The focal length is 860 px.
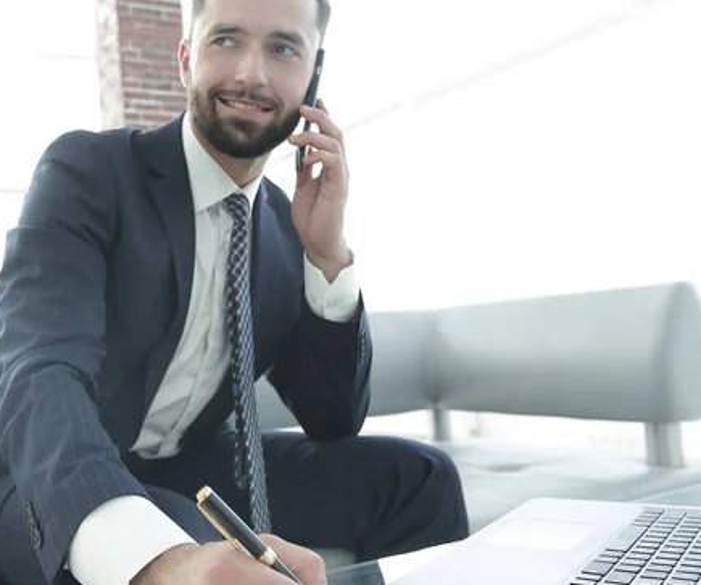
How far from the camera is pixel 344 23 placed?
667cm

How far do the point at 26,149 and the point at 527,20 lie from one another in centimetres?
462

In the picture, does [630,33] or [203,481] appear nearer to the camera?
[203,481]

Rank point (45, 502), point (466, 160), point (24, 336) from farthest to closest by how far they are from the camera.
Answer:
1. point (466, 160)
2. point (24, 336)
3. point (45, 502)

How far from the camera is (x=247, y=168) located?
4.81 ft

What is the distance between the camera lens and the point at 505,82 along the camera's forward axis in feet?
16.5

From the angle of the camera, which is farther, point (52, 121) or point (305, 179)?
point (52, 121)

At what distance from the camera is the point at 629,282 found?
416 centimetres

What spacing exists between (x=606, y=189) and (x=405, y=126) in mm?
1930

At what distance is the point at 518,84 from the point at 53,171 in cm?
404

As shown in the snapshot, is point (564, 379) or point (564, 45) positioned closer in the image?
point (564, 379)

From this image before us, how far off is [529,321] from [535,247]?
267 cm

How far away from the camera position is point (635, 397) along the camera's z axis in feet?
6.40

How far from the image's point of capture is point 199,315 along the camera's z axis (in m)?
1.32

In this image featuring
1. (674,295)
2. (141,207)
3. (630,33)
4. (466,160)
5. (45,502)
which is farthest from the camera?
(466,160)

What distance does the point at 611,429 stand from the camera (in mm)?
4152

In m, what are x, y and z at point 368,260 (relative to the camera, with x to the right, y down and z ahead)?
(0.13, -0.24, 6.37)

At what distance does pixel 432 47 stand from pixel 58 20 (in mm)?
3559

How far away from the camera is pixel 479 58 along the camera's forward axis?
16.9 feet

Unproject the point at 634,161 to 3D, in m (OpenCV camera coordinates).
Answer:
(1.38, -0.63, 4.15)

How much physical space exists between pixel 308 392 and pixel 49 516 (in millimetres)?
699

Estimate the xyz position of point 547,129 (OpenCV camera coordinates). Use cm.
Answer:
(108, -89, 469)

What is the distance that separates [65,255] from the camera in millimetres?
1125
